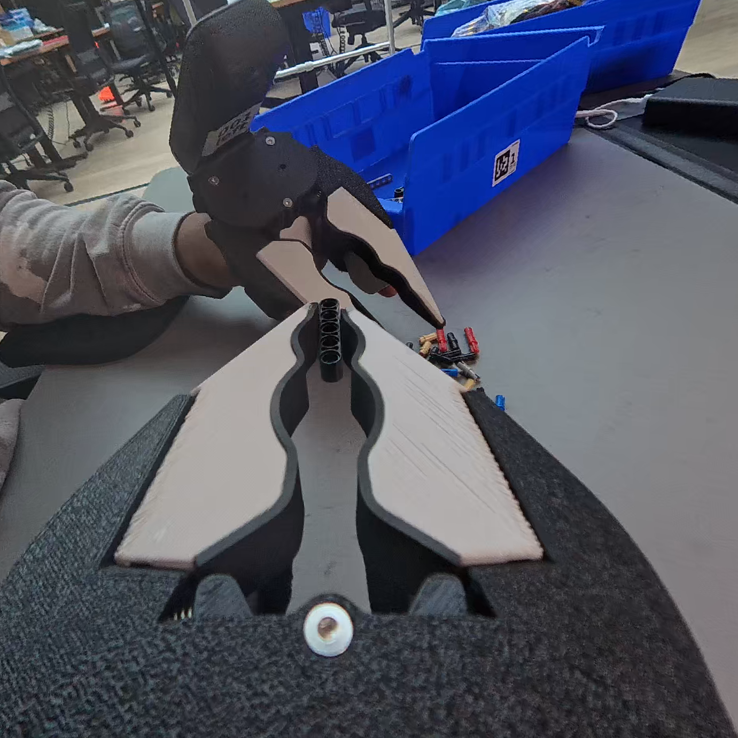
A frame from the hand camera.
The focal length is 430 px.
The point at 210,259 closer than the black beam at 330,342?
no
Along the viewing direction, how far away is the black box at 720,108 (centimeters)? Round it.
Approximately 43 centimeters.
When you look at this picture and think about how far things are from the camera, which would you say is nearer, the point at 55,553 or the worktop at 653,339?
The point at 55,553 is the nearer one.
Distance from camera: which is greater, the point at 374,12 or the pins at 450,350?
That's the point at 374,12.
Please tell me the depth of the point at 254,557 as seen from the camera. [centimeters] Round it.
7 centimeters.
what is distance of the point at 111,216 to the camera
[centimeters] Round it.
The point at 111,216 sits about 32 centimeters away.
